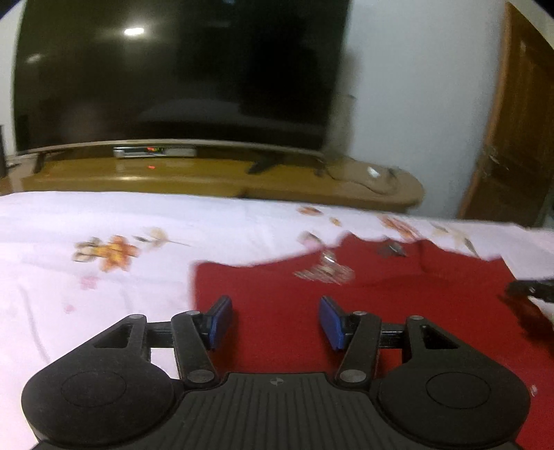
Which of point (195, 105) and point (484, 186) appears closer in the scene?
point (195, 105)

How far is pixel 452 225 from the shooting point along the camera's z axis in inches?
16.21

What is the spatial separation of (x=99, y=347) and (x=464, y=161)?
4.975ft

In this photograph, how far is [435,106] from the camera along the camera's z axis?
3.026 ft

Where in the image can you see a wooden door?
[519, 138]

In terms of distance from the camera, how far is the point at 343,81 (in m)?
0.866

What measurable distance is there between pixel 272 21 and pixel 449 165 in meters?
1.082

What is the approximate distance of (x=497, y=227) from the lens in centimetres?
47.3

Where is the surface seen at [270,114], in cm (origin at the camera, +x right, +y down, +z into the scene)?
(-2.1, -33.8, 67.9)

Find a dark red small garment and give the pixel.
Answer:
(398, 312)

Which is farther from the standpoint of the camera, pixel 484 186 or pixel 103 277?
pixel 484 186

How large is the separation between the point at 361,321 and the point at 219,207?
9.95 inches

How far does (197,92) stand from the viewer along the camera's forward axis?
60.5 cm

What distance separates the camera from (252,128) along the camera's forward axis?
27.27 inches

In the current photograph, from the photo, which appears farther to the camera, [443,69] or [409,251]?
[443,69]

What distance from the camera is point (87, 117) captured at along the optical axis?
554mm

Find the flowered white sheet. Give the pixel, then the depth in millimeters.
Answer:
[87, 277], 176 millimeters

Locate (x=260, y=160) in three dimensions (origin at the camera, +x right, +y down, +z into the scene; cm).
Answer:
(-5.1, -21.5, 73.2)

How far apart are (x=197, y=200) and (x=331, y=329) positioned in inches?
10.22

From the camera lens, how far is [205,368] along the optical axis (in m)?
0.064
